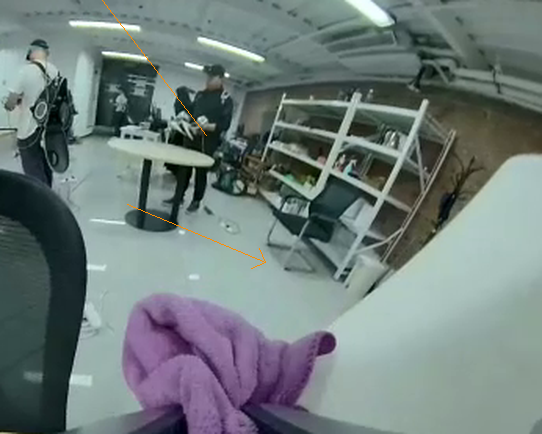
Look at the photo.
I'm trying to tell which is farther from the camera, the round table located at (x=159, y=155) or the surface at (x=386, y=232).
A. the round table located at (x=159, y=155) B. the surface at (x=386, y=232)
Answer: B.
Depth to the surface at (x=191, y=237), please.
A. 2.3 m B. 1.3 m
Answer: A.
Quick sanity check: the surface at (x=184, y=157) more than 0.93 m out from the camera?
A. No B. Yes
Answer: B.
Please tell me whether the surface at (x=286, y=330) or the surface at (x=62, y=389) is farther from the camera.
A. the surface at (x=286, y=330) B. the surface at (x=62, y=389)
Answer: A.
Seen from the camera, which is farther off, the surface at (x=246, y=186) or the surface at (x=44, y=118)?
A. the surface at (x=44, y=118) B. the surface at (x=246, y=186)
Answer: B.
